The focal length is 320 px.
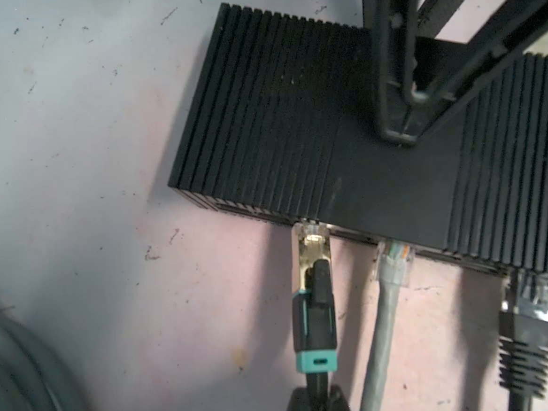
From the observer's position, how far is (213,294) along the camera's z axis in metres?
0.131

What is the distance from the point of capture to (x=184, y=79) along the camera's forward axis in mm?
157

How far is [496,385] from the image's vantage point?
0.101 metres

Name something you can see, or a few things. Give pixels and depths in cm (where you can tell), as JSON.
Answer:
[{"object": "plug", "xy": [312, 281]}, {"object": "switch", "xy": [266, 114], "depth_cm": 11.7}]

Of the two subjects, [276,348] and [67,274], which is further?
[67,274]

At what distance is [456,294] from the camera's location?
0.110 m

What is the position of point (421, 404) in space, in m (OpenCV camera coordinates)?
(0.053, 0.067, 0.105)

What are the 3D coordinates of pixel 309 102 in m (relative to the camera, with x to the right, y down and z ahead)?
(0.014, -0.035, 0.115)

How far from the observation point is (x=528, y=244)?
8.7 centimetres

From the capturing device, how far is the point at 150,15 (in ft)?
0.556

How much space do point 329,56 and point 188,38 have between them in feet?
0.257

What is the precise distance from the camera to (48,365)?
142 mm

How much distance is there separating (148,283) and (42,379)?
0.183 ft

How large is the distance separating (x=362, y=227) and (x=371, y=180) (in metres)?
0.015

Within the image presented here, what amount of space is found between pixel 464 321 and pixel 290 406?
71 millimetres

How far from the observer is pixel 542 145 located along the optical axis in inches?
3.67

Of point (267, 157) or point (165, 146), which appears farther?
point (165, 146)

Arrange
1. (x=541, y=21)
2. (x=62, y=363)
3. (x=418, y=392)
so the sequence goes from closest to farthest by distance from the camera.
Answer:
(x=541, y=21), (x=418, y=392), (x=62, y=363)
